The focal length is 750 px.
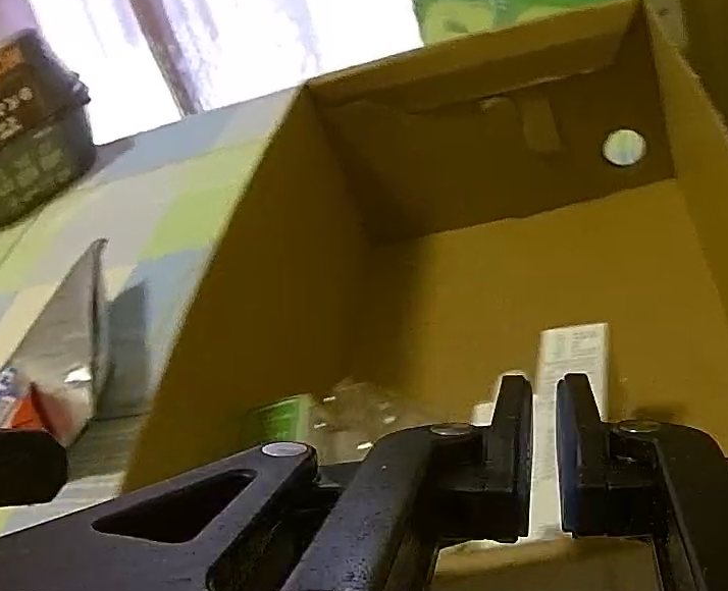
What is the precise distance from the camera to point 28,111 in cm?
76.3

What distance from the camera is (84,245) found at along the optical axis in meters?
0.702

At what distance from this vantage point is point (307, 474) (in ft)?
0.298

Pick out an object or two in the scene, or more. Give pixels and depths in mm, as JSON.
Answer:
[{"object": "box", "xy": [499, 238], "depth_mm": 479}, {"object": "dark basket", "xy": [9, 126], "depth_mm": 755}]

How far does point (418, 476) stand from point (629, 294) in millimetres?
343

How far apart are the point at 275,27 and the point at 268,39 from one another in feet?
0.113

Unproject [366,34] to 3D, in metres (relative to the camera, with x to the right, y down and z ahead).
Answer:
(-0.007, -0.582, 1.652)

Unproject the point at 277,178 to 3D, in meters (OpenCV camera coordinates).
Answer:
(-0.046, -0.060, 0.399)

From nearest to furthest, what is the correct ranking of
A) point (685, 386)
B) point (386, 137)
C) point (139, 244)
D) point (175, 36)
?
point (685, 386) < point (386, 137) < point (139, 244) < point (175, 36)

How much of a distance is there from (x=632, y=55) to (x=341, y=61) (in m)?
1.371

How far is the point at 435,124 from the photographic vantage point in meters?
0.454

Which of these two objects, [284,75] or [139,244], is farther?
[284,75]

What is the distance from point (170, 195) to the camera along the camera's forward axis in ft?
2.346

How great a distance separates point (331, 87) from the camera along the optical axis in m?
0.448

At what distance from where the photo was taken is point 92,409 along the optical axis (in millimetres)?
436

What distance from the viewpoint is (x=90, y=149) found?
2.769 feet

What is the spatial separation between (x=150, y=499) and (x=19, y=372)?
1.503 ft
